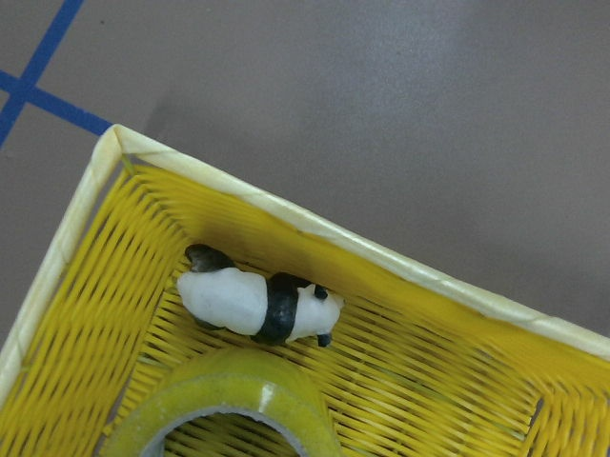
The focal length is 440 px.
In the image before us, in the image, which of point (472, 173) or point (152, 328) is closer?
point (152, 328)

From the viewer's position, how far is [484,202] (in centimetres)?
26.2

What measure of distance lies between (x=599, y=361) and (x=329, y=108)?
185 millimetres

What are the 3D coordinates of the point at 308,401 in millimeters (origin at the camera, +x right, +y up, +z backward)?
(1, -78, -197)

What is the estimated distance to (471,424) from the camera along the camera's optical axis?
0.241 metres

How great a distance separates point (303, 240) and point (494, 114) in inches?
6.04

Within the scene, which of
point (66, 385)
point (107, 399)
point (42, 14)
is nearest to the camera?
point (66, 385)

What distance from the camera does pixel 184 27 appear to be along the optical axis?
257mm

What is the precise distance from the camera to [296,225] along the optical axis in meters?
0.186

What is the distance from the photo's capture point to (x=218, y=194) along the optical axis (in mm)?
189

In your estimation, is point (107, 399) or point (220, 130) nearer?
point (107, 399)

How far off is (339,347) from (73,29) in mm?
236

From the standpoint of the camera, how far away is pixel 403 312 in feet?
0.770

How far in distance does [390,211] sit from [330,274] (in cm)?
6.2

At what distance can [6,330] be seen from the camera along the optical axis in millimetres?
239

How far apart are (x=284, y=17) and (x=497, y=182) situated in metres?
0.160

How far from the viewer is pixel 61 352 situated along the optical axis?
0.635 feet

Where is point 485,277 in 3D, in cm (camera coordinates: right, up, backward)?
(10.6, -3.0, -25.9)

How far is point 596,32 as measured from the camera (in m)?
0.273

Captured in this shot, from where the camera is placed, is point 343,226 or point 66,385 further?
point 343,226

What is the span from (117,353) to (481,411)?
19.6 centimetres

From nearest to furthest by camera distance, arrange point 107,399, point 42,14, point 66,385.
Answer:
1. point 66,385
2. point 107,399
3. point 42,14

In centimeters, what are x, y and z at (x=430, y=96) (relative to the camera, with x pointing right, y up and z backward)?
(7.5, 7.8, -26.3)
